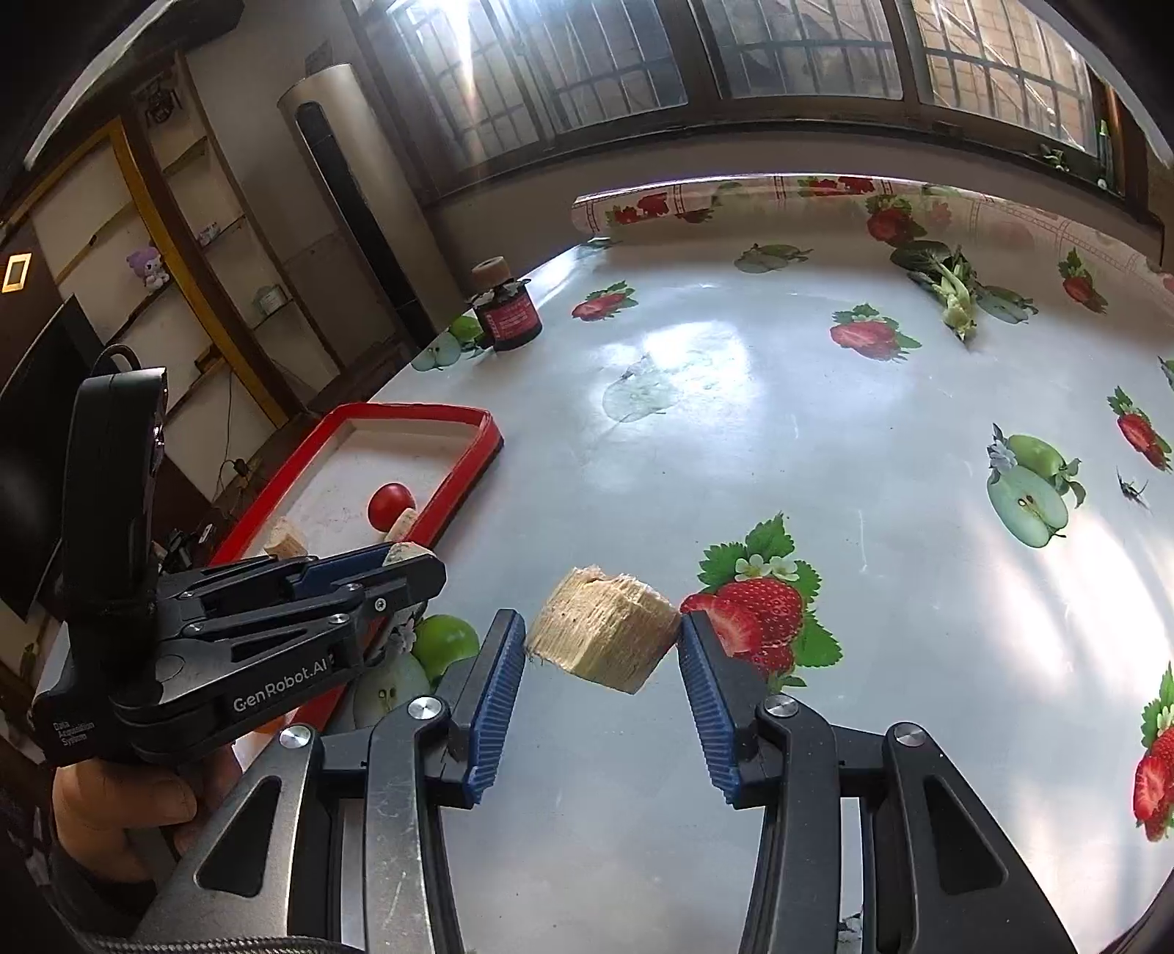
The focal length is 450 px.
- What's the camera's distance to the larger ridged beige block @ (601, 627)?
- The depth of the larger ridged beige block @ (601, 627) is 10.8 centimeters.
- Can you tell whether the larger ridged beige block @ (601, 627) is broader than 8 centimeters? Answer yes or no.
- No.
